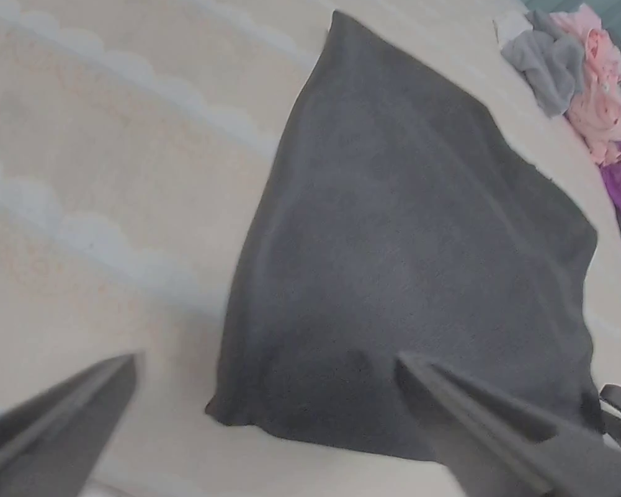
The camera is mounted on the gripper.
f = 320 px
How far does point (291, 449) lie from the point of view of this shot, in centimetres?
In this image, the depth of point (291, 449) is roughly 11.7 centimetres.
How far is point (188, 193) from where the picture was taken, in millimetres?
The estimated depth of point (188, 193) from the camera is 121 millimetres.
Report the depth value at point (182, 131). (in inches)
From where the picture was taken, point (182, 131) is about 5.0 inches away.
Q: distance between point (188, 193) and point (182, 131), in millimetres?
The straight-line distance between point (188, 193) and point (182, 131) is 30 millimetres.
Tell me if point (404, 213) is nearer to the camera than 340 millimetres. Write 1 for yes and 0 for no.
1
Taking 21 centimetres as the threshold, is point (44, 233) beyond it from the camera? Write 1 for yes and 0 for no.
0
